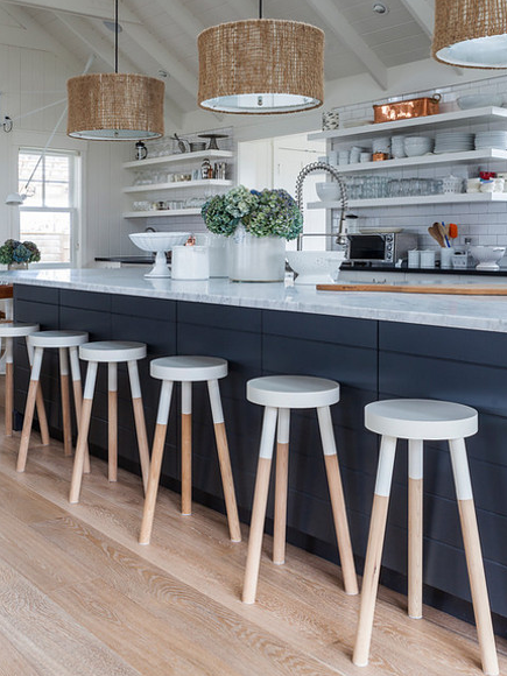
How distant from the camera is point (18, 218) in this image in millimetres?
7744

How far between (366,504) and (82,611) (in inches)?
36.4

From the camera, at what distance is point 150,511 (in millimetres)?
2834

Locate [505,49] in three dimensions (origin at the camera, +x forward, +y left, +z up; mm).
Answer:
(2735, -892, 1024)

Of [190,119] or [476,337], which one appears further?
[190,119]

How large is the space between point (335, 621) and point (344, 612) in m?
0.07

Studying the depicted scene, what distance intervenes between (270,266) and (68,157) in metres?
5.49

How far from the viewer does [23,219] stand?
789cm

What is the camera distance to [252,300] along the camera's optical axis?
2.58 meters

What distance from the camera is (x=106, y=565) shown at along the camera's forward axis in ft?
8.63

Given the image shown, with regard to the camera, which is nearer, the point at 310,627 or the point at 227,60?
the point at 310,627

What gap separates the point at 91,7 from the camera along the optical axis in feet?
21.7

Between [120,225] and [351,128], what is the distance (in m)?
3.45

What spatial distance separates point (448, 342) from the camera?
227 centimetres

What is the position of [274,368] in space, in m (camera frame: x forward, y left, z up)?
(2.86, -0.07, -0.11)

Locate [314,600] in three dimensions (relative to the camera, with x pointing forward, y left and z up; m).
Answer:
(2.43, -0.18, -0.79)

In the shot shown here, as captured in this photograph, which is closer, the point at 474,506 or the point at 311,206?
the point at 474,506

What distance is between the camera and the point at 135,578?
8.33 ft

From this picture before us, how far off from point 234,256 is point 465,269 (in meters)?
2.32

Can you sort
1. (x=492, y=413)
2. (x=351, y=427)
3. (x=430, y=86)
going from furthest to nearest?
(x=430, y=86)
(x=351, y=427)
(x=492, y=413)

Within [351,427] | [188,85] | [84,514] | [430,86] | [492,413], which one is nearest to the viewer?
[492,413]

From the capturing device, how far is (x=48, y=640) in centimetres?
214

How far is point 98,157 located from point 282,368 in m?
6.05
